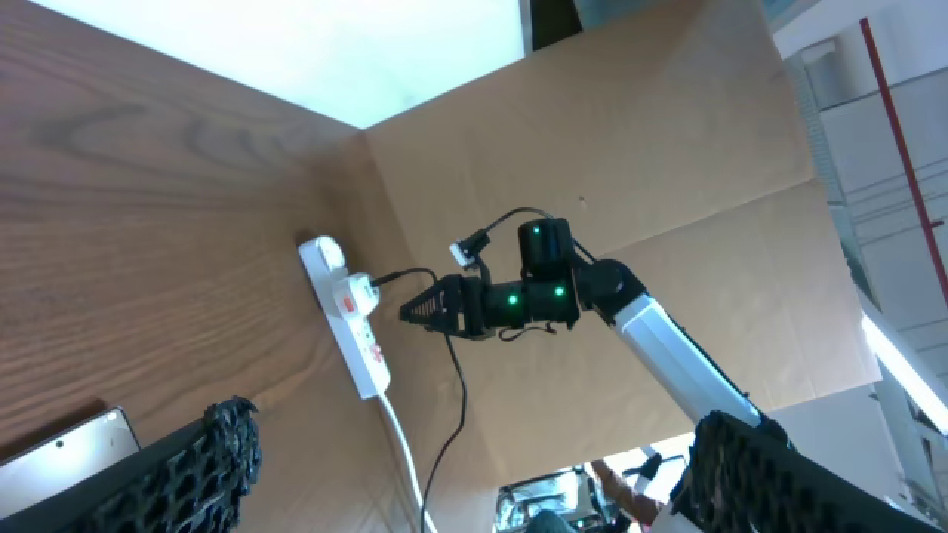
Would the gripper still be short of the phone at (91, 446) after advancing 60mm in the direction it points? yep
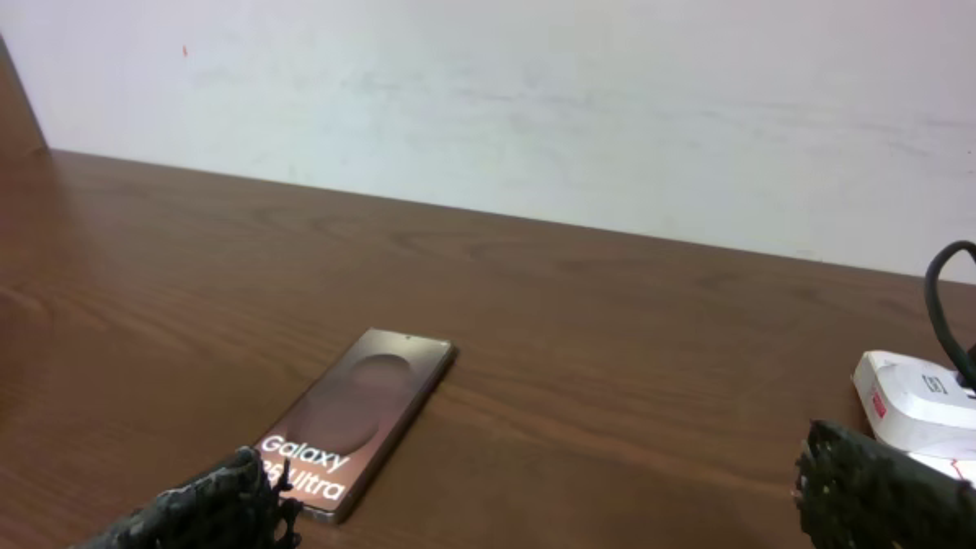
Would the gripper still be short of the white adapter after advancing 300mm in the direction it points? nope
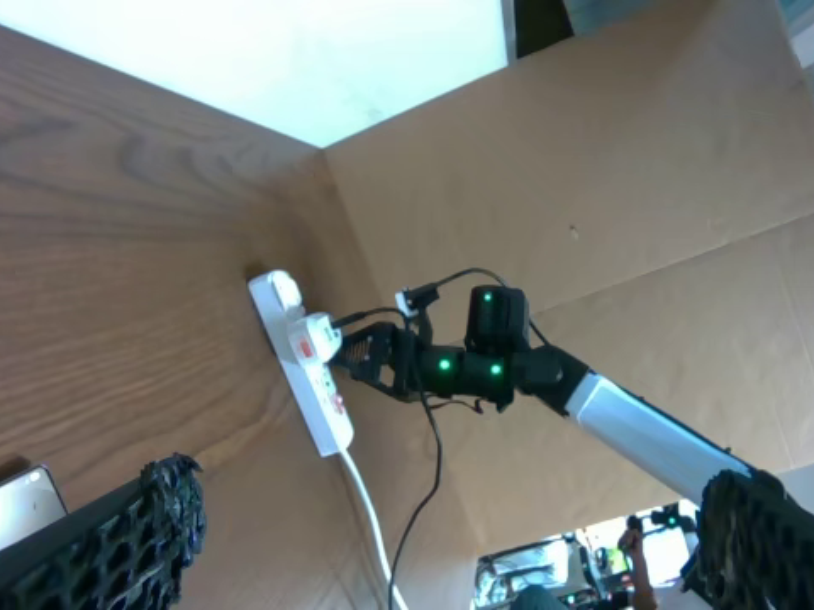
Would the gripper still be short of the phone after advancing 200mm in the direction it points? nope
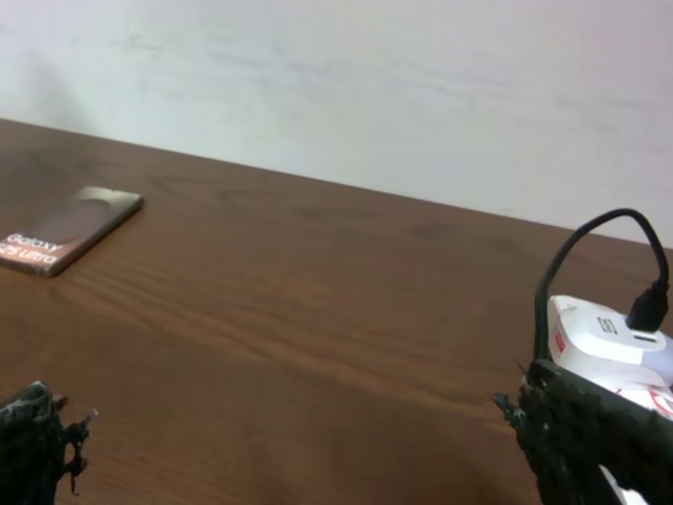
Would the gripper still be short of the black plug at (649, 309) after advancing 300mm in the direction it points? nope
